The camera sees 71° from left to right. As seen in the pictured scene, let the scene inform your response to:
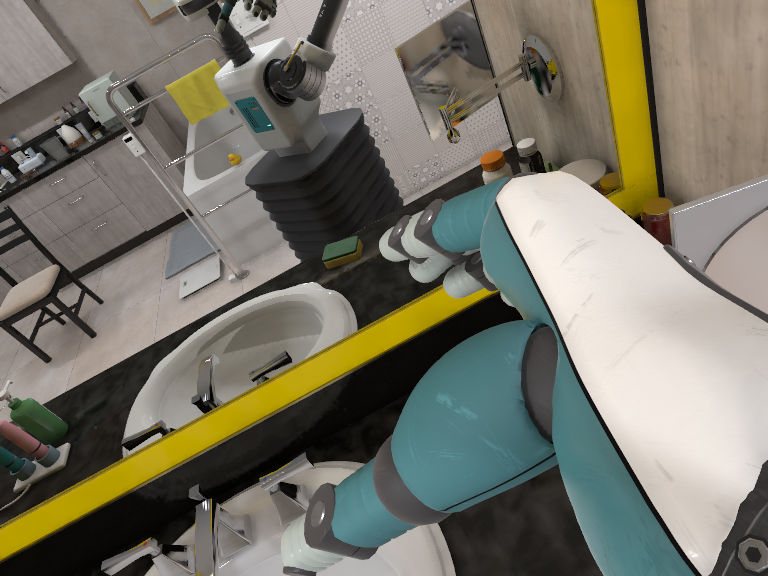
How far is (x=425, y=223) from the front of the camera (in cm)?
18.1

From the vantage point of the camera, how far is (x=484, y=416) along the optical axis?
9.8cm

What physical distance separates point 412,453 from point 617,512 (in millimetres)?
47

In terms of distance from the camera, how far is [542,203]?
0.119 metres

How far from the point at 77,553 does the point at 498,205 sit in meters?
1.099

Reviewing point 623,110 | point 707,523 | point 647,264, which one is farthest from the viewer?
point 623,110

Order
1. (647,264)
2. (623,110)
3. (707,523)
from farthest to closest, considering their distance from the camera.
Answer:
(623,110) → (647,264) → (707,523)

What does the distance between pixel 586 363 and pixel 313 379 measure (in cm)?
81.6

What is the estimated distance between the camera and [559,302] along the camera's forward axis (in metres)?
0.098

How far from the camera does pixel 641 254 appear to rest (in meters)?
0.099

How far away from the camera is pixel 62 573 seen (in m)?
0.955

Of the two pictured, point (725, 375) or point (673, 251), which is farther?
point (673, 251)

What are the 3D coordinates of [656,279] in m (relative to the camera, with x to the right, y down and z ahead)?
(0.046, -0.001, 0.091)

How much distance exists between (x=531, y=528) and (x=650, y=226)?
1.565 feet

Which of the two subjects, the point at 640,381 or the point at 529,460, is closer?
the point at 640,381

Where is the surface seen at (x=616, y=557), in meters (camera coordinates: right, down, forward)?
(0.033, 0.038, 0.076)

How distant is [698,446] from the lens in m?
0.068

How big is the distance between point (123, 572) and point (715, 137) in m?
1.142

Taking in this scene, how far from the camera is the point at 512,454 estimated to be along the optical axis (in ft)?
0.323

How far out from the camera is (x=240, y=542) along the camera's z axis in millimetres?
826

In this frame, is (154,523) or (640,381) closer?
(640,381)

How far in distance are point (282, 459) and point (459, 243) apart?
2.864 ft

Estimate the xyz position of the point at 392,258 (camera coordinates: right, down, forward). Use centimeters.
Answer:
(0.4, -1.2, 22.0)
